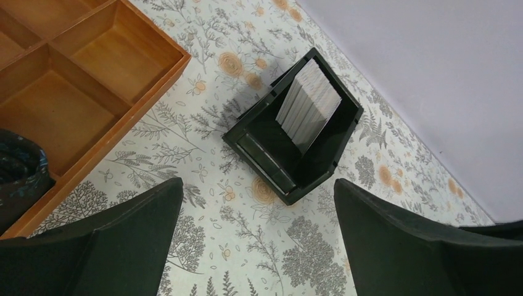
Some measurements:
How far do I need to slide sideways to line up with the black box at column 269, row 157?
10 millimetres to the right

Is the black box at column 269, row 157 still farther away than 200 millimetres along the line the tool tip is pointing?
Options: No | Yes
No

